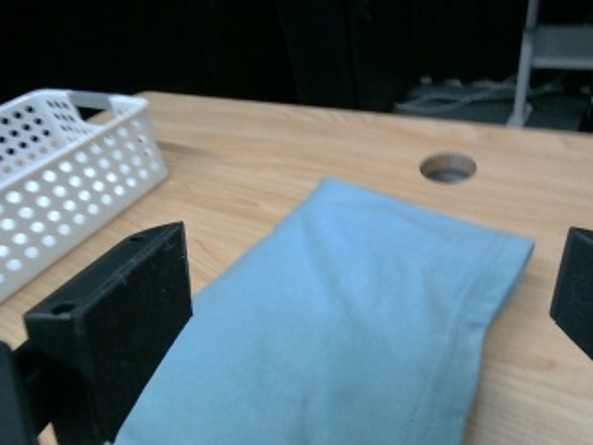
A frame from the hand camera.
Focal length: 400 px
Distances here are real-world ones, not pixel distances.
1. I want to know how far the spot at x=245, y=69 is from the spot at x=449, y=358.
154.6 centimetres
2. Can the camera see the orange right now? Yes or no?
no
